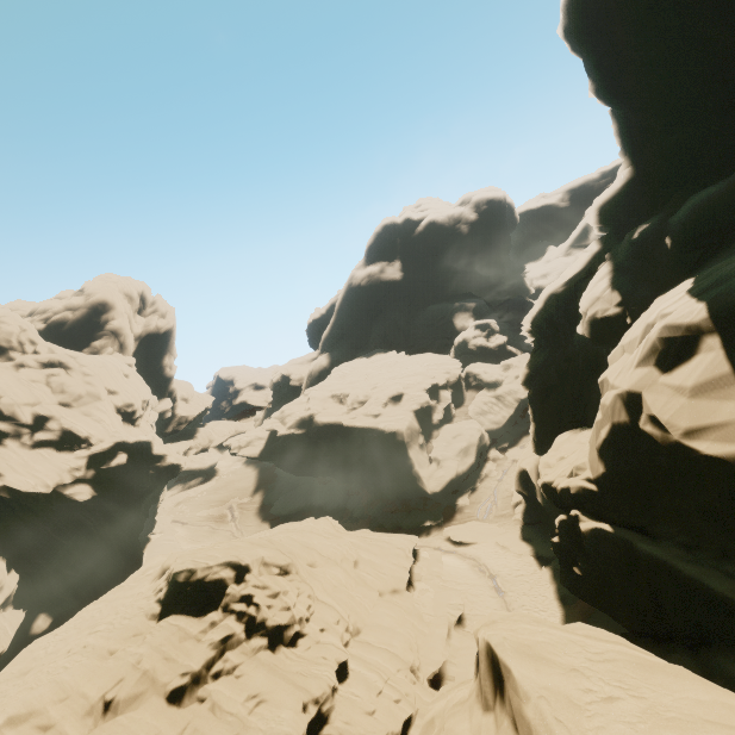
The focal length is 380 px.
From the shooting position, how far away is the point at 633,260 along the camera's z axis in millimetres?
20578

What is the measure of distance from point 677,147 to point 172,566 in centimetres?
3309

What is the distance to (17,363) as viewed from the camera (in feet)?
171

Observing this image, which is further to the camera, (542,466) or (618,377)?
(542,466)

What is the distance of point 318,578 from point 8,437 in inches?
1761

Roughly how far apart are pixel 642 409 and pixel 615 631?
15248 mm

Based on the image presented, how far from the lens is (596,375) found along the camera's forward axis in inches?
957

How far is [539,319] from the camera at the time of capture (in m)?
28.5

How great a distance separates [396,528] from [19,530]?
39602 mm

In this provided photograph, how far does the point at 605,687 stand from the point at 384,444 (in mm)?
37477

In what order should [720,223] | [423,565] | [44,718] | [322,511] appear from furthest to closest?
[322,511] → [423,565] → [720,223] → [44,718]

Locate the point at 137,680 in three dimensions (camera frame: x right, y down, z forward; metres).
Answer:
(-8.80, 12.00, 14.43)

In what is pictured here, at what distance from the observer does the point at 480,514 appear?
38.6m

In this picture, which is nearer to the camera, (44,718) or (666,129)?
(44,718)

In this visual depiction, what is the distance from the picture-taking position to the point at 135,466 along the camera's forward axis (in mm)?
46098

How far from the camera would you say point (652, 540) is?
14435mm

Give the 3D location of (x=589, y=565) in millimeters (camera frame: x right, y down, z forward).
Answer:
(9418, 8416, 16262)

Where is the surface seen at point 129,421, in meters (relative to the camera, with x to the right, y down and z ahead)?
(-35.02, 7.91, 55.61)

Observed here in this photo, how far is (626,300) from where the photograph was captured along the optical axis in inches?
765

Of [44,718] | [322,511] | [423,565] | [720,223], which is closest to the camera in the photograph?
[44,718]

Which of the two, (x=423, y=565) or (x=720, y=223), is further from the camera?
(x=423, y=565)

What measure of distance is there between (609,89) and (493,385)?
3716 centimetres

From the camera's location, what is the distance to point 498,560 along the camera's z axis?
1232 inches
